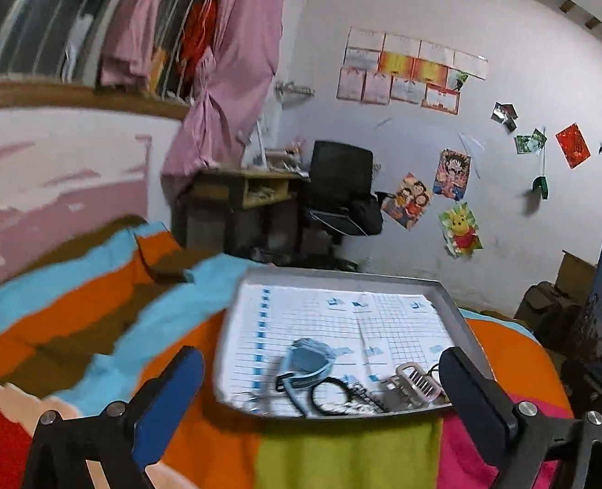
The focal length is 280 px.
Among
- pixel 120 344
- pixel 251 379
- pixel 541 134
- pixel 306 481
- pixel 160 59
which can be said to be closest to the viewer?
pixel 306 481

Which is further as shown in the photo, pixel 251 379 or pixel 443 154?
pixel 443 154

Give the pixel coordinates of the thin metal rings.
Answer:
(248,401)

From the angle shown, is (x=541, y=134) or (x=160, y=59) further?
(x=541, y=134)

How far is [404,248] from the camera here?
2.132 m

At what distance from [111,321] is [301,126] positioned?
204.6 cm

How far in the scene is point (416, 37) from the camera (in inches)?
67.95

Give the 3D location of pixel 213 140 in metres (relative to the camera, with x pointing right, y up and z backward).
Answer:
(-0.476, 0.565, -1.407)

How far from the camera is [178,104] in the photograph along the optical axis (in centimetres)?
110.8

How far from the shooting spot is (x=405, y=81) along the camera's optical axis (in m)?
1.856

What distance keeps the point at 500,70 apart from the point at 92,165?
272.9 cm

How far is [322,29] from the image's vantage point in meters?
1.931

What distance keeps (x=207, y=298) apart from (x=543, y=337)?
145.2 cm

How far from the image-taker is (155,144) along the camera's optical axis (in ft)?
3.444

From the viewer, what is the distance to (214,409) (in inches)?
10.99

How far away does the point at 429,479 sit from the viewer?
215 mm

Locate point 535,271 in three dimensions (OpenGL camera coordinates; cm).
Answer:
(198.0, -18.7, -178.7)

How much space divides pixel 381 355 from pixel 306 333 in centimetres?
11.0
